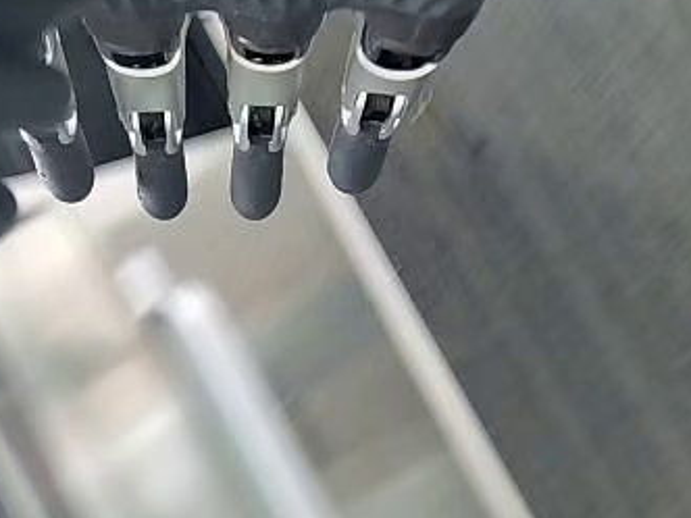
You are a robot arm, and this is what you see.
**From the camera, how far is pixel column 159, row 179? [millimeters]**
159 mm

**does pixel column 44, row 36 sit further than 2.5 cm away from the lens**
yes

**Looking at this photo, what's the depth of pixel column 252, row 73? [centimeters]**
14.6 cm

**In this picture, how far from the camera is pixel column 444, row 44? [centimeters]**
12.4 cm

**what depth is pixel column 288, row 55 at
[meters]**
0.142 m

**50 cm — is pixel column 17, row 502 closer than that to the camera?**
yes

